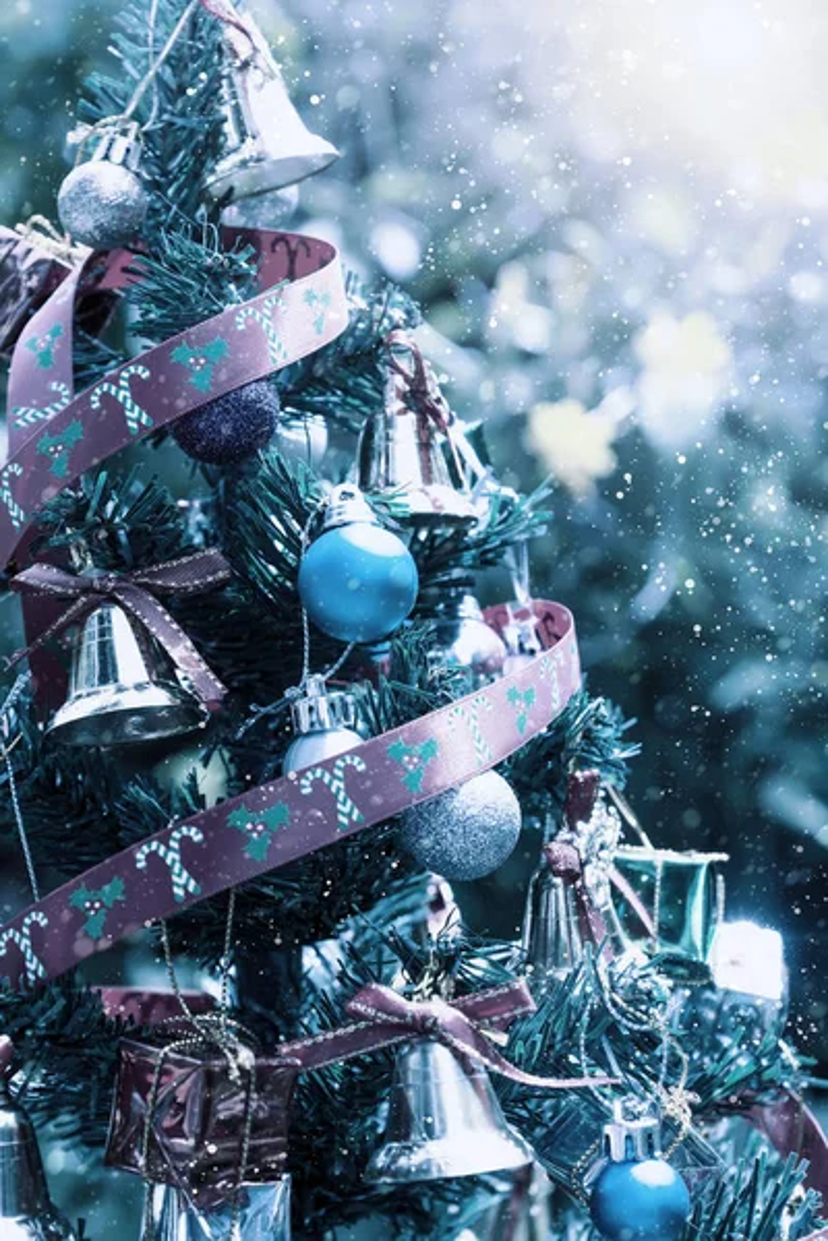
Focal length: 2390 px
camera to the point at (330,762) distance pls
55.9 cm
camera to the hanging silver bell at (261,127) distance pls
63.1 cm
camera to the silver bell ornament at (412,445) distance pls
63.6 cm
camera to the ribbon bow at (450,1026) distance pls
56.3 cm
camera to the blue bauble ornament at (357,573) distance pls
57.5 cm
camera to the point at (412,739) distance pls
56.3 cm
